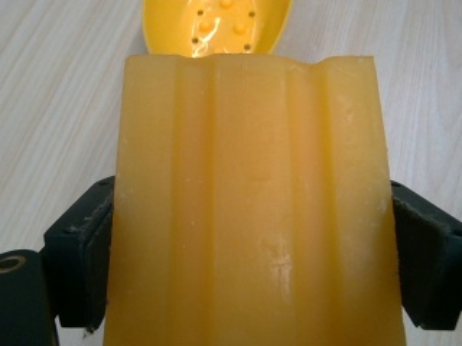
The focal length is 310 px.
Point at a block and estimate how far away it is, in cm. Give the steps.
Position in the image: (250, 201)
Opposite edges: (116, 200), (391, 200)
Span in pixels = 391 - 116 = 275 px
Physical span ~ 6.7 cm
Depth = focal length * physical span / span in pixels = 310 * 6.7 / 275 = 7.6 cm
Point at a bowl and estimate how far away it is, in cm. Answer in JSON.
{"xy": [217, 25], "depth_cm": 19.9}
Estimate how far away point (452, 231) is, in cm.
6.5
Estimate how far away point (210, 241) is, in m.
0.073
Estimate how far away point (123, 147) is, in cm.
7.8
